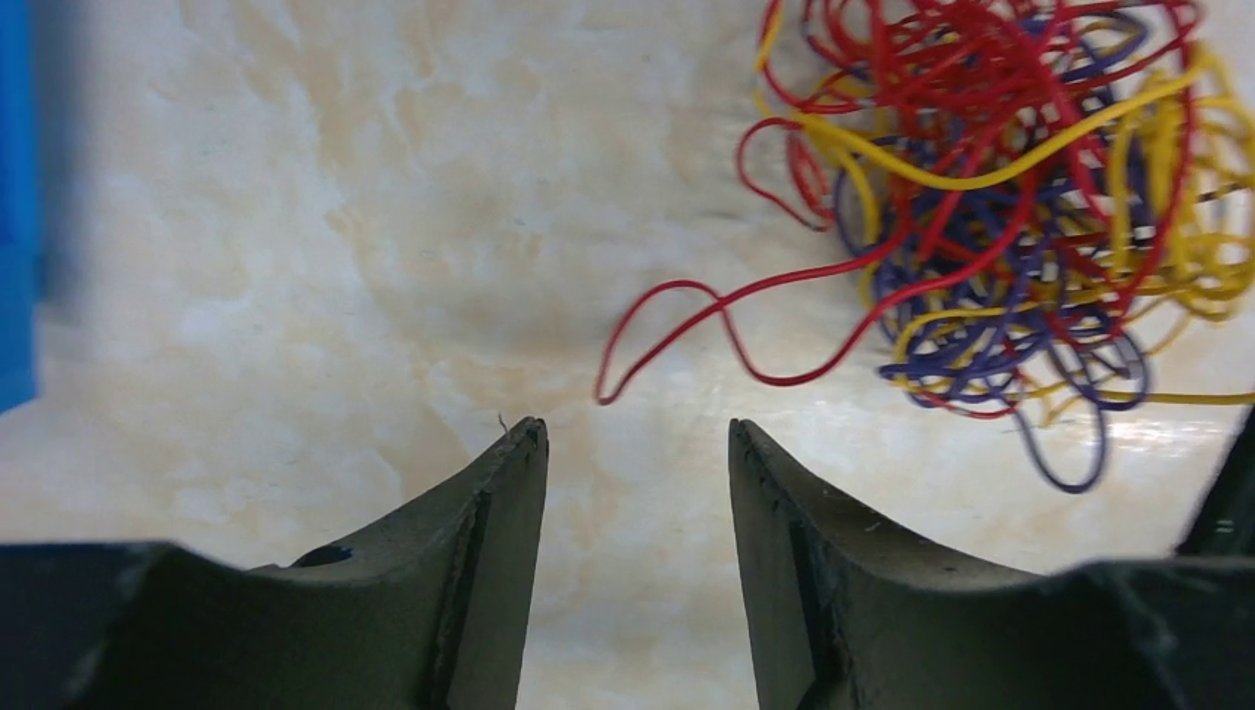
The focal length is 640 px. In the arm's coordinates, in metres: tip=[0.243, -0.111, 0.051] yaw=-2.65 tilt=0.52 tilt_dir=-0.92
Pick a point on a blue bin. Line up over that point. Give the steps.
Blue bin: at (15, 376)
Spot straight below the gripper: (650, 370)
Offset right in the image ≈ -0.158 m
Offset up in the image ≈ 0.008 m
Image right, in the arm's axes = (cos(yaw), sin(yaw)) = (cos(-2.65), sin(-2.65)) = (-0.882, -0.472)
Image up, in the arm's axes = (-sin(yaw), cos(yaw)) = (0.472, -0.882)
Move = offset right · image right + offset up · image up = -0.158 · (-0.882, -0.472) + 0.008 · (0.472, -0.882) = (0.143, 0.068) m
New position = tip + move = (0.243, -0.111) + (0.143, 0.068) = (0.386, -0.043) m
Length of the move = √(0.143² + 0.068²) = 0.158 m
Lined up already (within 0.02 m)? 0.158 ≥ 0.02, so no
